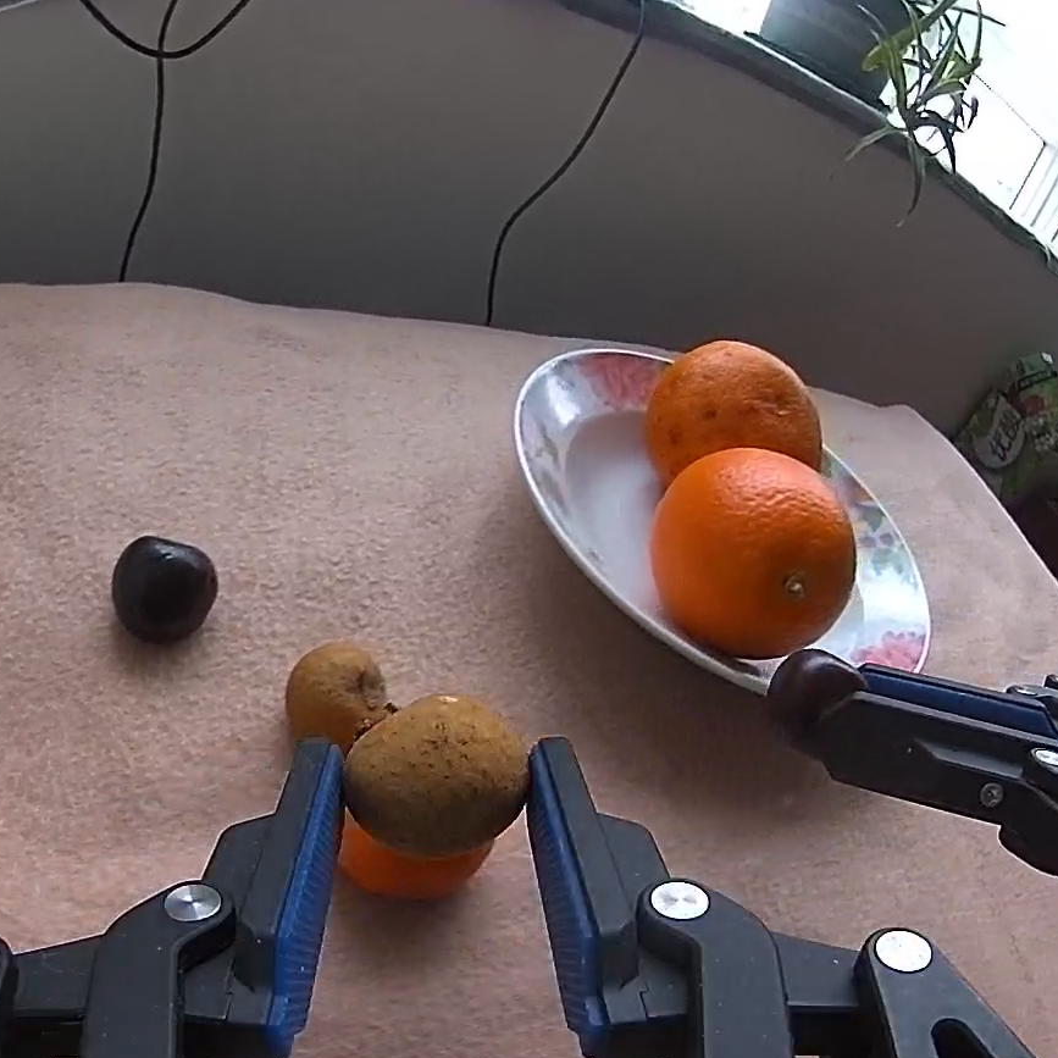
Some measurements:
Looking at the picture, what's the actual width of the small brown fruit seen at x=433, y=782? roughly 2.8 centimetres
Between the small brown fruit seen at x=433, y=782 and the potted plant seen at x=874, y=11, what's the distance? roughly 62.1 centimetres
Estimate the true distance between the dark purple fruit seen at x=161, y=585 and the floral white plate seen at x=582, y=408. roughly 17.6 centimetres
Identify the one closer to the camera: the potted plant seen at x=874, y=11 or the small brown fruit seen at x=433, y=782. the small brown fruit
